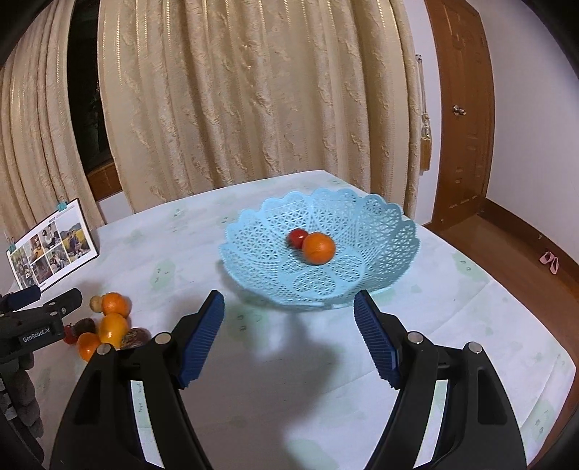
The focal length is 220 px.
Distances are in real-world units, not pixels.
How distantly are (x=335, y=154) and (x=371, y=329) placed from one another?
0.77 meters

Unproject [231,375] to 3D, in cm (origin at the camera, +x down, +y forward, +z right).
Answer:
(11.7, 15.7, -4.7)

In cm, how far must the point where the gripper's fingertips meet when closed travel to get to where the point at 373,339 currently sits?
5.9

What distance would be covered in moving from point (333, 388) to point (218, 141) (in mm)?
644

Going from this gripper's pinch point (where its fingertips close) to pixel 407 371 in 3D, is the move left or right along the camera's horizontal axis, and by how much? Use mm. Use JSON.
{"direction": "right", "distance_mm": 40}

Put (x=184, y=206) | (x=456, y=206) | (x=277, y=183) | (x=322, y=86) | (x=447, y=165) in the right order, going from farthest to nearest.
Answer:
(x=456, y=206) → (x=447, y=165) → (x=322, y=86) → (x=277, y=183) → (x=184, y=206)

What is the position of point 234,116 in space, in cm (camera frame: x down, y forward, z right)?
(-40.9, 66.4, -17.9)

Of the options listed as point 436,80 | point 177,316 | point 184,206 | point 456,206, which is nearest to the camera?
point 177,316

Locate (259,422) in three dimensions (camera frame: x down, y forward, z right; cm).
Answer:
(13.7, 12.0, -2.0)

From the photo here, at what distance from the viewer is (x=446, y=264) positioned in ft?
0.74

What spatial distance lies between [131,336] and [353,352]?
21.5 centimetres

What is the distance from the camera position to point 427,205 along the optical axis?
1.25 meters

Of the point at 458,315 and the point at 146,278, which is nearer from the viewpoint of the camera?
the point at 458,315

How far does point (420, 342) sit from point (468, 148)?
1.86 metres

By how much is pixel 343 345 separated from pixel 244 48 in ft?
2.49

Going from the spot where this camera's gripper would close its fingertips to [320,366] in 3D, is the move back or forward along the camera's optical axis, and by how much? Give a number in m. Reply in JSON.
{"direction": "forward", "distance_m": 0.029}

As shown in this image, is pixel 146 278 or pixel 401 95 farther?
pixel 401 95

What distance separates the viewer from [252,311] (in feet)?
0.71

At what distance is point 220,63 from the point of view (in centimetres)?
55.0

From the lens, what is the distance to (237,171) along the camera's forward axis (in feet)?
2.52

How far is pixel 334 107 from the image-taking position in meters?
0.68

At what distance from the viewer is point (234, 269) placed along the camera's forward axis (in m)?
0.20

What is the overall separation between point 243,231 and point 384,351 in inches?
9.00

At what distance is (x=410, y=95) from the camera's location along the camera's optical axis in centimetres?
66.5

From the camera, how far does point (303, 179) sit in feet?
1.72

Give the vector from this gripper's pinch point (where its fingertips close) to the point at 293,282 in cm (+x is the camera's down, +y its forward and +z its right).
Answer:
(1.4, 11.4, 0.6)

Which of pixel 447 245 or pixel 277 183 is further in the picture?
pixel 277 183
